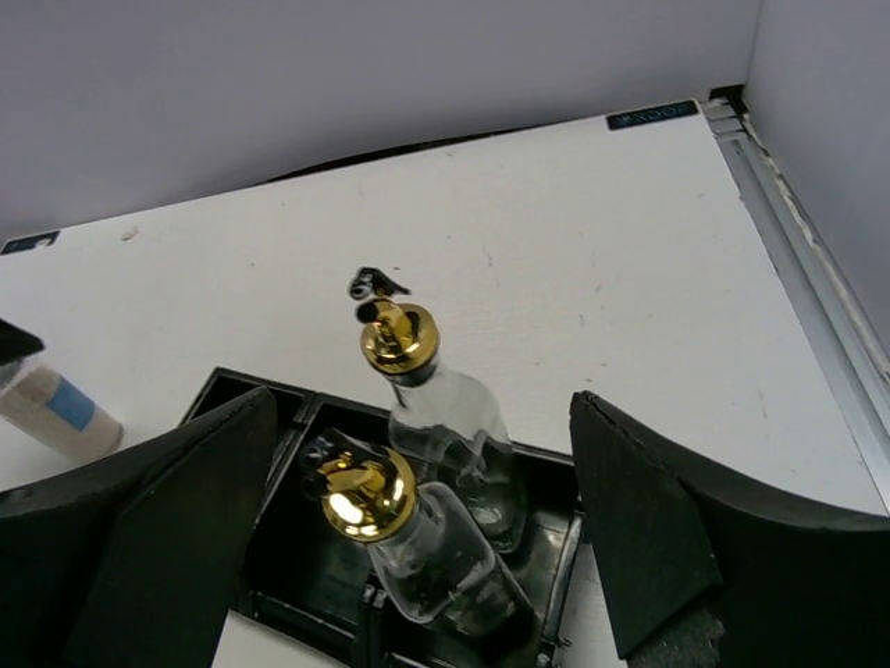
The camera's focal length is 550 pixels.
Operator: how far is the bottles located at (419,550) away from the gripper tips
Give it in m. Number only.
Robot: 0.112
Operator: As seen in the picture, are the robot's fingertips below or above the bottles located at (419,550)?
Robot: above
